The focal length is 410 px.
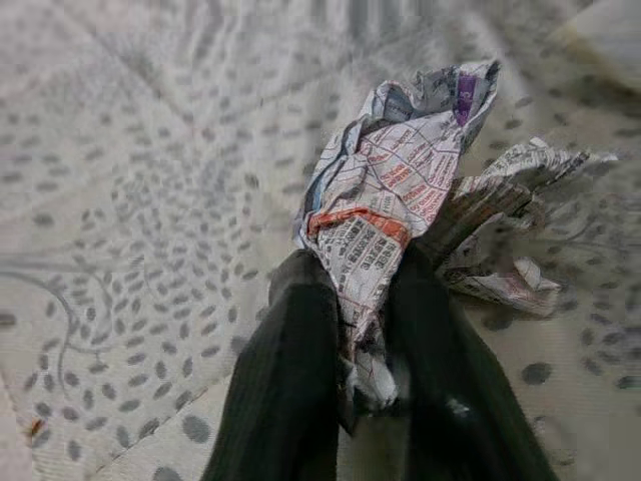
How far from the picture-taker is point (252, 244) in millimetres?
132

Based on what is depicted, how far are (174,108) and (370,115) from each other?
108mm

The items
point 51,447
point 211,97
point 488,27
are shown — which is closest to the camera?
point 51,447

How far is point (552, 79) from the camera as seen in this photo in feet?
0.62

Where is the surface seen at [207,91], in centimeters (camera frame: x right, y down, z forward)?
(-5.2, -6.9, 19.0)

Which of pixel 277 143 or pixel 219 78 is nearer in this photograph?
pixel 277 143

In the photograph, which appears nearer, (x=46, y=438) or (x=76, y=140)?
(x=46, y=438)

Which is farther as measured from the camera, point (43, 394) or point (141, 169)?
point (141, 169)

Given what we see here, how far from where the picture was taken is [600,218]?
132 mm

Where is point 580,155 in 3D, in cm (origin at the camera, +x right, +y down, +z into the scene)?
(6.2, -2.0, 9.7)

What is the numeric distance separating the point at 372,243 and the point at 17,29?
10.77 inches

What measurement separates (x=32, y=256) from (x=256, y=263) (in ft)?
0.25

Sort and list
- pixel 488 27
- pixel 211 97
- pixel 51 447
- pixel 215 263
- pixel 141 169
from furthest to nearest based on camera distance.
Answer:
pixel 488 27, pixel 211 97, pixel 141 169, pixel 215 263, pixel 51 447

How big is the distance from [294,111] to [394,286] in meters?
0.12

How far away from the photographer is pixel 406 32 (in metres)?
0.22

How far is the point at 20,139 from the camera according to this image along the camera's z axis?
0.567 feet

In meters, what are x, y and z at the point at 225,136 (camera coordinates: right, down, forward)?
(-0.039, -0.043, 0.169)

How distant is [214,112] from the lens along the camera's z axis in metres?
0.18

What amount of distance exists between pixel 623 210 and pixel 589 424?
0.250ft

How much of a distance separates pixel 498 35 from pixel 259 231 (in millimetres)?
178

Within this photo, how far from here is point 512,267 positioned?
12.0cm

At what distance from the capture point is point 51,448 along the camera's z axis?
99 mm

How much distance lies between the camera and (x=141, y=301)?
4.78 inches
